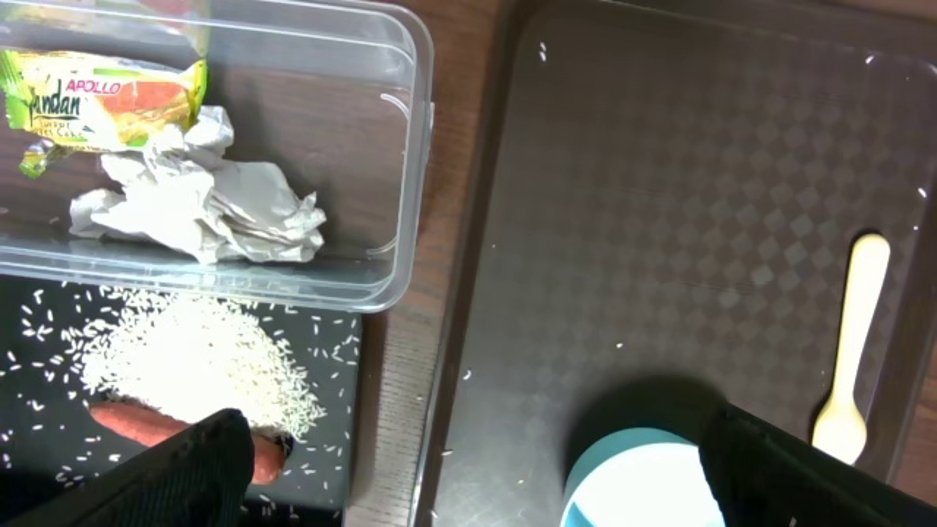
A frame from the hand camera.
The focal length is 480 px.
the depth at the yellow spoon at (838, 429)?
The yellow spoon at (838, 429) sits about 30.7 centimeters away.

the depth at the snack wrapper at (95, 101)?
The snack wrapper at (95, 101) sits about 27.7 centimeters away.

the depth at the sausage at (128, 419)?
The sausage at (128, 419) sits about 31.0 centimeters away.

